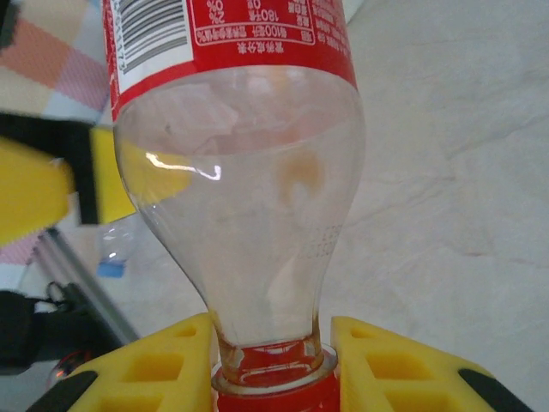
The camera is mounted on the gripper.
Question: What's the range from the camera to the spot at (x=512, y=137)? [m]
Answer: approx. 0.220 m

Question: what is distance of the spot at (x=538, y=166) to the camera
[m]
Answer: approx. 0.208 m

Question: What distance is the spot at (x=543, y=314) from the camera at? [m]
Answer: approx. 0.190 m

Question: Relative to the camera, is the spot at (x=377, y=184) farther off than the spot at (x=104, y=348)? Answer yes or no.
Answer: no

Question: Could you estimate how far the spot at (x=488, y=301) is from the camera? [m]
Answer: approx. 0.206 m

Question: Tell me the distance from the viewpoint to the spot at (x=106, y=346). [m]
Answer: approx. 0.431 m

Question: Report the point-to-point distance between the spot at (x=106, y=346) and the spot at (x=512, y=137). [m]
Answer: approx. 0.483 m

Question: Measure how far the spot at (x=543, y=314) and the spot at (x=104, y=348) are from each other. [m]
Answer: approx. 0.460 m

